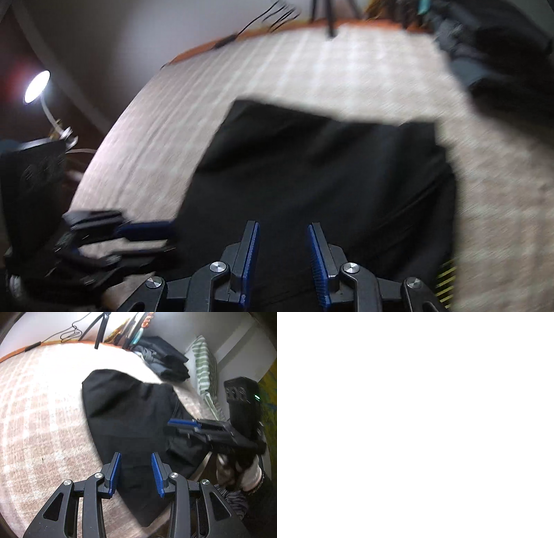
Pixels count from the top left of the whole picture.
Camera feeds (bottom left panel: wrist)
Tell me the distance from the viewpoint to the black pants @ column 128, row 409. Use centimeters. 18.2
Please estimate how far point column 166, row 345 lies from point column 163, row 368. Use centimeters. 19.4
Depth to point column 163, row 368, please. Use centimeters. 35.6
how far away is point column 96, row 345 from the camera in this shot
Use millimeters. 288
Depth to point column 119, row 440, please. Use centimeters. 14.9
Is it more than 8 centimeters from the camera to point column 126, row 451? Yes
